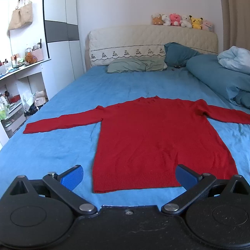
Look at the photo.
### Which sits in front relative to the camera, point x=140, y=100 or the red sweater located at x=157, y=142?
The red sweater located at x=157, y=142.

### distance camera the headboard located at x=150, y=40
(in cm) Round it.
164 cm.

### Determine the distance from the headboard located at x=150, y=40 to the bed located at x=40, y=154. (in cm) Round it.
181 cm.

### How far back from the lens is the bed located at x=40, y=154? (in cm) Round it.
46 cm.

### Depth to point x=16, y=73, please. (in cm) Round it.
101 cm.

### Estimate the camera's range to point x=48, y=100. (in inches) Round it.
47 in.

